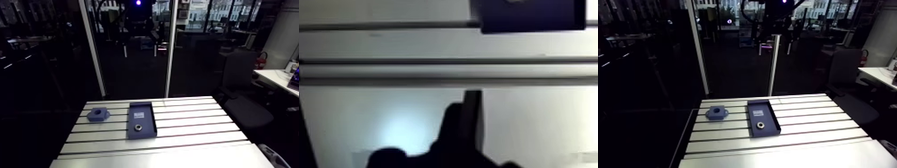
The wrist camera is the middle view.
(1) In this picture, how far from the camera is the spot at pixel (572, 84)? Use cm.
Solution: about 51.7 cm
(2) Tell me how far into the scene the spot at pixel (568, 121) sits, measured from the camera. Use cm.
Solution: about 54.0 cm
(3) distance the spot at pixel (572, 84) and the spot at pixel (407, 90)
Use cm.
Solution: about 21.8 cm
